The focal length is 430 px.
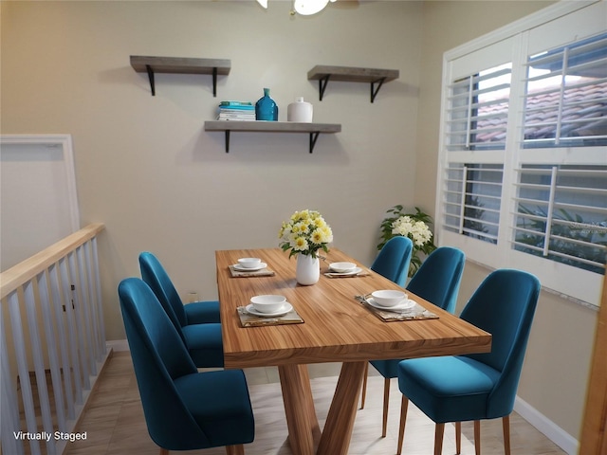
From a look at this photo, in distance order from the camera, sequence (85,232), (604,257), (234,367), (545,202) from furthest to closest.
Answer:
(85,232) > (545,202) > (604,257) > (234,367)

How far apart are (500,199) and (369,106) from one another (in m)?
1.50

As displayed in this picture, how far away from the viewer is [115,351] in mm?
3574

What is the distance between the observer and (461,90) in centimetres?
332

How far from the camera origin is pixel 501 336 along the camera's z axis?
196 centimetres

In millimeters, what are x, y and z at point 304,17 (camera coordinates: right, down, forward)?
(12, -1740, 3557)

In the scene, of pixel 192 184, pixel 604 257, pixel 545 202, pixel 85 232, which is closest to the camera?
pixel 604 257

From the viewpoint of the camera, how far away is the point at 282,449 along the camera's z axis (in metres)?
2.27

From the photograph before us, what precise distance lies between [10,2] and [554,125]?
3725mm

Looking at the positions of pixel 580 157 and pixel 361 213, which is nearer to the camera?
pixel 580 157

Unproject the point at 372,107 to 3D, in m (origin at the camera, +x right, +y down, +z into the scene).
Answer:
(0.61, -1.06, 3.79)

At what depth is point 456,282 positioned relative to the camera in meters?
2.25

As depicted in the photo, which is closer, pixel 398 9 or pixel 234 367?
pixel 234 367

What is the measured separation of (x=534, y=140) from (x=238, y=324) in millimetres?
2022

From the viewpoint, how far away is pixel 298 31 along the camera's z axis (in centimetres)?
356

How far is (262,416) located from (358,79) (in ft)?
8.91

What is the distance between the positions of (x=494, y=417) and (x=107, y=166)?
10.2 feet

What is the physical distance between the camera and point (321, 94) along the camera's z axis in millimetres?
3645

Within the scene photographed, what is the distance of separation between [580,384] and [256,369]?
2.06 meters

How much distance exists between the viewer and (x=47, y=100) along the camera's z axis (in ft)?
10.7

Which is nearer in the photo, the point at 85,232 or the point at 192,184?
the point at 85,232

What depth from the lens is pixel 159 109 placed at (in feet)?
11.2

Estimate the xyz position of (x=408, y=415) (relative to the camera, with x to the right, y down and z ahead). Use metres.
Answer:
(0.64, 1.14, 2.61)
